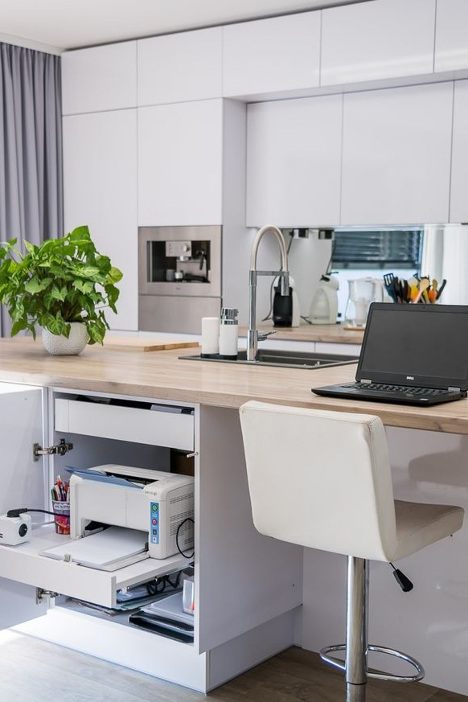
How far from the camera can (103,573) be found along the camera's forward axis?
7.32ft

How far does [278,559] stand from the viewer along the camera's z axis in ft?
8.60

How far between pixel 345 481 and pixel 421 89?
2.81 meters

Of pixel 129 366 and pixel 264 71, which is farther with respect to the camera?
pixel 264 71

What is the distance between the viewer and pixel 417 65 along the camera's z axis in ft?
12.9

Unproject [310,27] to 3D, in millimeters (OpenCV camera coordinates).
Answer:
(368, -1549, 4223)

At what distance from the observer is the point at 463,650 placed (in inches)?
94.6

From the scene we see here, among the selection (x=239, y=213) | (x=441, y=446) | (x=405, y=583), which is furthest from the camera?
(x=239, y=213)

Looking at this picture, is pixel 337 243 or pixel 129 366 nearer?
pixel 129 366

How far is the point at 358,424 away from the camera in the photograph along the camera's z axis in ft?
5.74

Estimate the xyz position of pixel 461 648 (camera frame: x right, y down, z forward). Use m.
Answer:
(0.63, 0.82, 2.40)

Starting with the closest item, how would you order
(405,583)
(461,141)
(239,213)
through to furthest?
(405,583) → (461,141) → (239,213)

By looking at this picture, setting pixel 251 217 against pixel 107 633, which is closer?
pixel 107 633

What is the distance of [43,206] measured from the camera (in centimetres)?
523

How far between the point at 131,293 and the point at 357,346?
150 cm

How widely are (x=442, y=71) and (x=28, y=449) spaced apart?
8.13ft

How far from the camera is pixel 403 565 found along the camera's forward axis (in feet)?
8.14

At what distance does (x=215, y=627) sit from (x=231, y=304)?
2.56m

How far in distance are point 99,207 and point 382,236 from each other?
165 centimetres

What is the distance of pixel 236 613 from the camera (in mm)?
2470

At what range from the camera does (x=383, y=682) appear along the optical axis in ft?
8.32

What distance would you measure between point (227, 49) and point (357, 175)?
94cm

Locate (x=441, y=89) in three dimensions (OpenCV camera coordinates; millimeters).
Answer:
(954, -1199, 4035)
